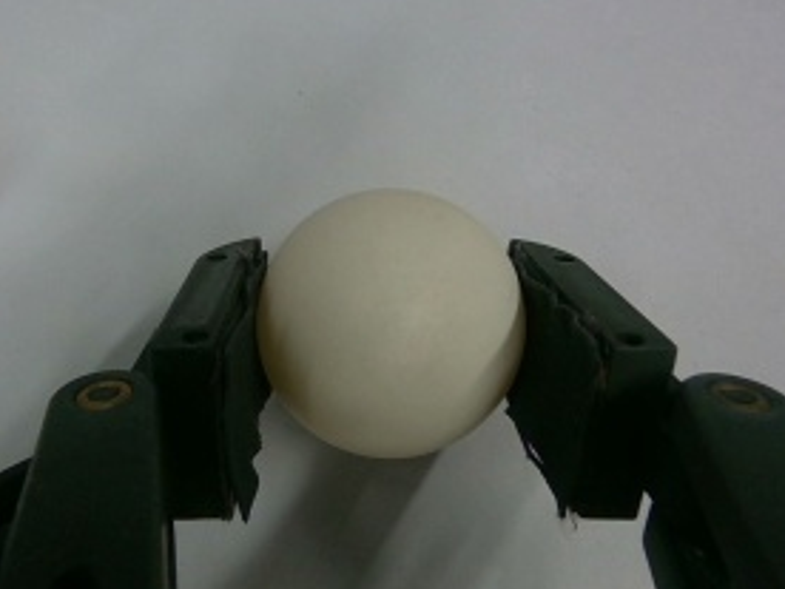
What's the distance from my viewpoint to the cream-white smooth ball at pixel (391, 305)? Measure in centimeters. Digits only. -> 6.9
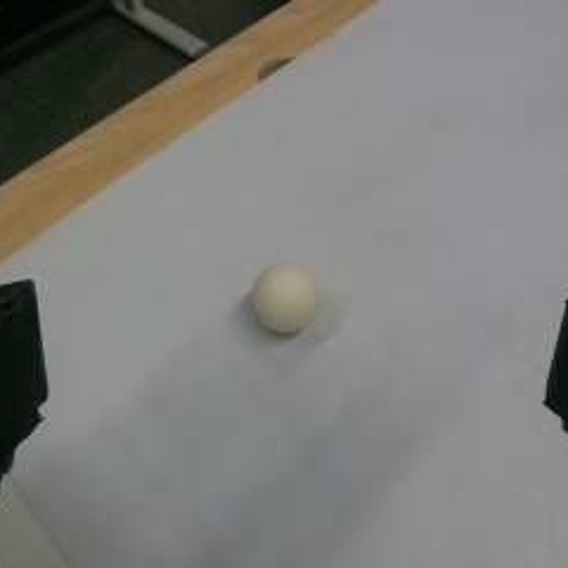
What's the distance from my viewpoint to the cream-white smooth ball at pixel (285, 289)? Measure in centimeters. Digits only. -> 27.9
